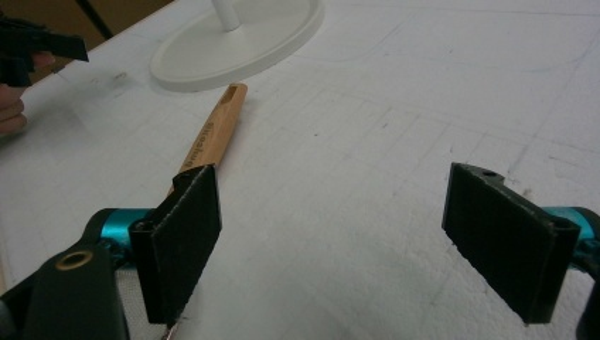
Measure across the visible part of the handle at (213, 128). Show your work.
Actual span ≈ 2.2 cm
Opposite edges: (203, 123), (231, 138)
Span in the image = √((231 − 203)² + (138 − 123)²) = 32 px
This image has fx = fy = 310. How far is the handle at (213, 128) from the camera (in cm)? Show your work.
Depth = focal length × actual span ÷ span in the image = 310 × 2.2 ÷ 32 = 21.3 cm
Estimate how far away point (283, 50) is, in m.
0.282
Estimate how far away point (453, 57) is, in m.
0.212
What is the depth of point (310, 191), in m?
0.169
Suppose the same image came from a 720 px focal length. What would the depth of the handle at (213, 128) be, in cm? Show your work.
Depth = focal length × actual span ÷ span in the image = 720 × 2.2 ÷ 32 = 49.5 cm
